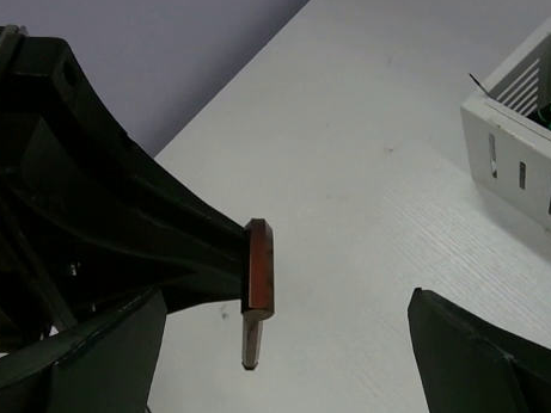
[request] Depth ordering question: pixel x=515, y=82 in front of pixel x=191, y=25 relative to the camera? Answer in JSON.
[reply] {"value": true}
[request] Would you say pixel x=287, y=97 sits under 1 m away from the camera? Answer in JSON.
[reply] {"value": true}
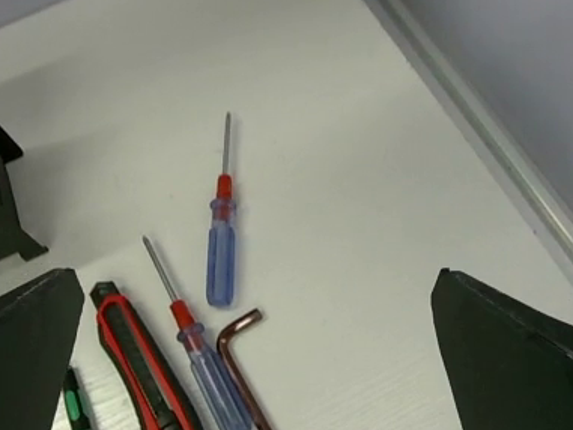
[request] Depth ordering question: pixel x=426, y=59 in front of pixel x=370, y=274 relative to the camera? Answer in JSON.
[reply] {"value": false}
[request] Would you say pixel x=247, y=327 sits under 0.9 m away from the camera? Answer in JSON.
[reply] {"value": true}
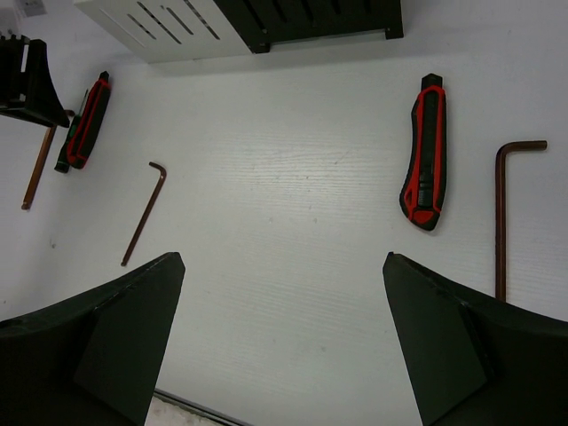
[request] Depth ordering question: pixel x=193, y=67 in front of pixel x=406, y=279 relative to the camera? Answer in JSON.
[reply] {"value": false}
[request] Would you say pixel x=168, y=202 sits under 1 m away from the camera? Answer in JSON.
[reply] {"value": true}
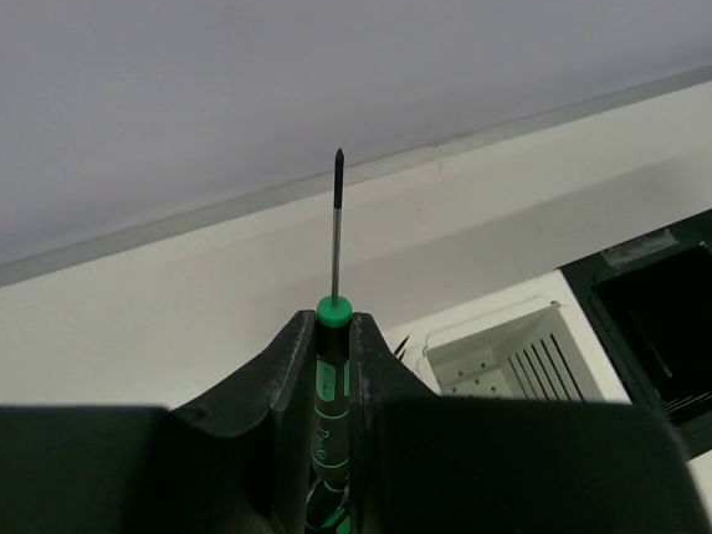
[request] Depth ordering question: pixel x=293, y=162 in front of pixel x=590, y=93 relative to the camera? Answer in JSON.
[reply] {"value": true}
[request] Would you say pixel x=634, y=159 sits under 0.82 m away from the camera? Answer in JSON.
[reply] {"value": true}
